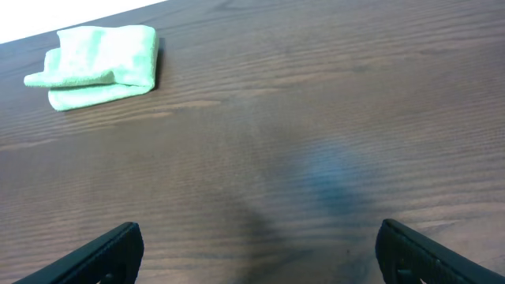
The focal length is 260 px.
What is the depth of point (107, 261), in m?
0.079
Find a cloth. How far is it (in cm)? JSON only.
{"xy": [100, 66], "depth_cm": 34.3}
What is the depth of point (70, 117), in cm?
35.4
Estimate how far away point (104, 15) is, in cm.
54.5
